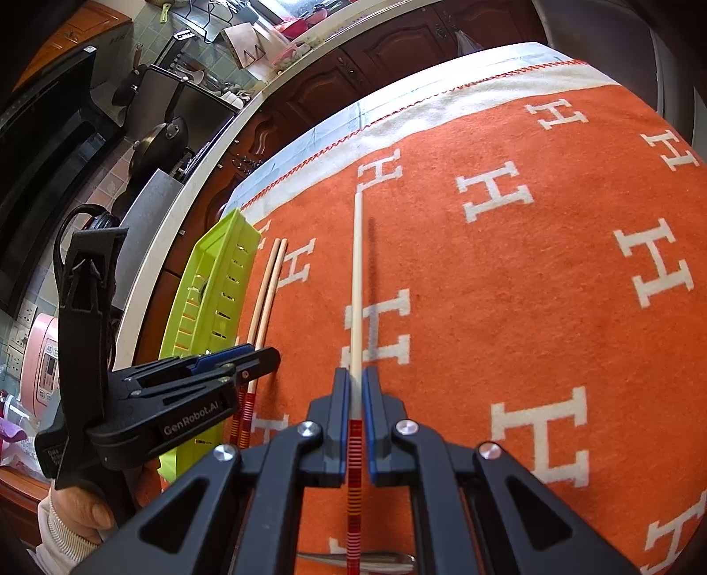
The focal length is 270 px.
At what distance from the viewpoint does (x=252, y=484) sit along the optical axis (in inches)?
2.44

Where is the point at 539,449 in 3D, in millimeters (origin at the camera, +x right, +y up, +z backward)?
(78, -61, -83)

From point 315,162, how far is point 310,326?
0.746 ft

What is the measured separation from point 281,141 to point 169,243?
0.618 metres

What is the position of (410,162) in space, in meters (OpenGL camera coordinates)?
(0.047, 0.120, -0.203)

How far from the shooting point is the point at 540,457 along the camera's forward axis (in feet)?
0.265

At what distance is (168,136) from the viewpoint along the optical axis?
55.5 centimetres

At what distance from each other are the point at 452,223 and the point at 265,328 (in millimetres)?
167

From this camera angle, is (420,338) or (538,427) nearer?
(538,427)

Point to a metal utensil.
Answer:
[380,561]

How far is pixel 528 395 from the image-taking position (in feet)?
0.315

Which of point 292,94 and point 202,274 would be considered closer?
point 202,274

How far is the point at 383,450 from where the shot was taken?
74 millimetres

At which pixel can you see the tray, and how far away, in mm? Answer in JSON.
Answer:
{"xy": [211, 283], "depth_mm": 233}

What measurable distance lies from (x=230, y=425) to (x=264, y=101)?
1.070 m

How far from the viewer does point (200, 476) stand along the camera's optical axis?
0.053 m

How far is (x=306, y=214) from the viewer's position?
26.3 cm

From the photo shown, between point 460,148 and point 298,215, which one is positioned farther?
point 298,215

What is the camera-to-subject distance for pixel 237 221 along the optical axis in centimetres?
27.4
